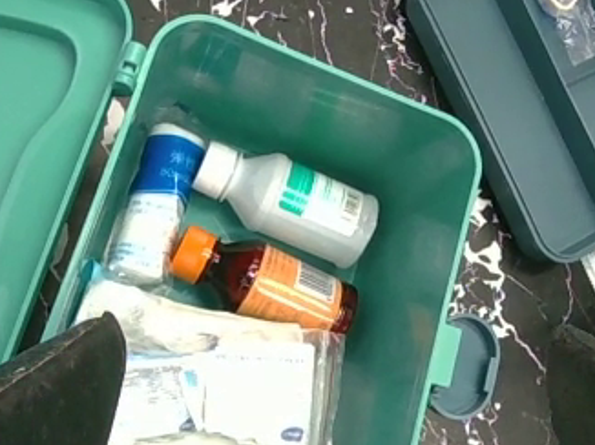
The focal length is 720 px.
which way would the orange cap at (192, 258) have to go, left or right, to be in the middle of the frame horizontally?

right

If the gripper wants to line up with the white bottle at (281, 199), which way should it move laterally?

left

